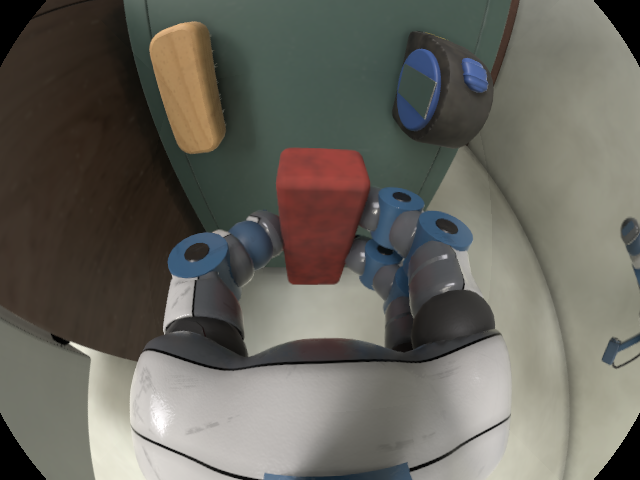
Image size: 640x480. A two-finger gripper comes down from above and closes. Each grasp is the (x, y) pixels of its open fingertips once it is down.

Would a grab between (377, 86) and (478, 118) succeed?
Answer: Yes

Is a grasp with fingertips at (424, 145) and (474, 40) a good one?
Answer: Yes

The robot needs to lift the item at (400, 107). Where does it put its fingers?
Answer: [[424, 146], [452, 25]]

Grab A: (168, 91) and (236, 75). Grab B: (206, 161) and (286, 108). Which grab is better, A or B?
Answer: A

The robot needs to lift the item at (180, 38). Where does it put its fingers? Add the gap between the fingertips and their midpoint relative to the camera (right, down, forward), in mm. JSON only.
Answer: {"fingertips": [[167, 122], [249, 55]], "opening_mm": 87, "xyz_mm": [-84, -106, 114]}

